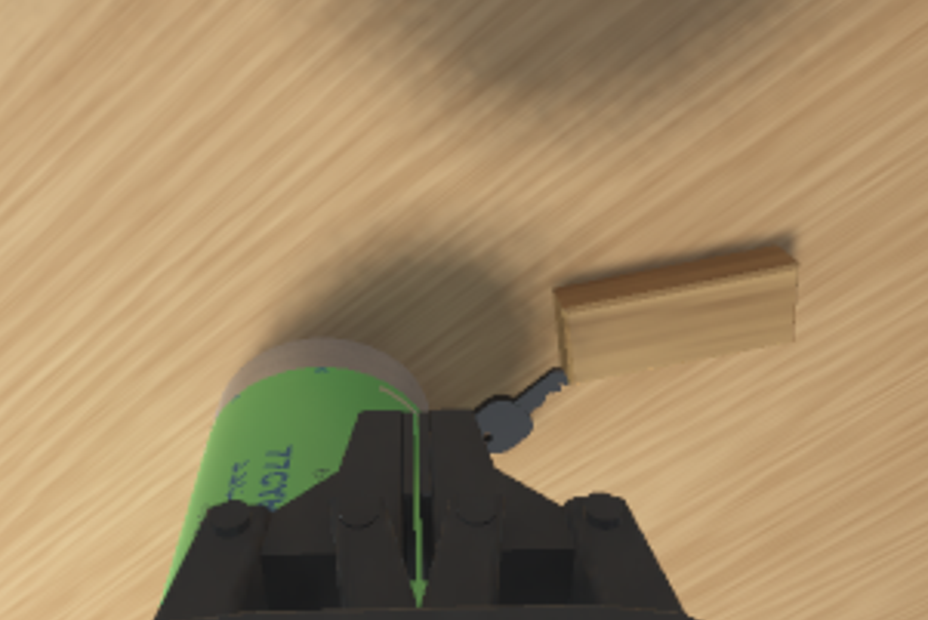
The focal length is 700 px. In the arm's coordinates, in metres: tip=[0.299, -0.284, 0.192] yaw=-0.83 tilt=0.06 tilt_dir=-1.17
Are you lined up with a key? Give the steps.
Key: at (516, 411)
Where the gripper would land: (392, 214)
Gap right in the image ≈ 0.037 m
Gap up in the image ≈ -0.068 m
Image right, in the arm's axes = (cos(yaw), sin(yaw)) = (cos(-0.83), sin(-0.83)) = (0.675, -0.738)
Image up, in the arm's axes = (-sin(yaw), cos(yaw)) = (0.738, 0.675)
Move = gap right × image right + gap up × image up = 0.037 × (0.675, -0.738) + (-0.068) × (0.738, 0.675) = (-0.025, -0.073) m
New position = tip + move = (0.299, -0.284) + (-0.025, -0.073) = (0.274, -0.357) m
Length of the move = √((-0.025)² + (-0.073)²) = 0.077 m
Lined up (within 0.02 m)? 0.077 ≥ 0.02, so no
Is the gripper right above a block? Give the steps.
Block: at (676, 313)
Where the gripper would land: (392, 214)
Gap right in the image ≈ 0.078 m
Gap up in the image ≈ -0.027 m
Image right, in the arm's axes = (cos(yaw), sin(yaw)) = (cos(-0.83), sin(-0.83)) = (0.675, -0.738)
Image up, in the arm's axes = (-sin(yaw), cos(yaw)) = (0.738, 0.675)
Move = gap right × image right + gap up × image up = 0.078 × (0.675, -0.738) + (-0.027) × (0.738, 0.675) = (0.033, -0.076) m
New position = tip + move = (0.299, -0.284) + (0.033, -0.076) = (0.332, -0.360) m
Length of the move = √(0.033² + (-0.076)²) = 0.083 m
Lined up (within 0.02 m)? 0.083 ≥ 0.02, so no
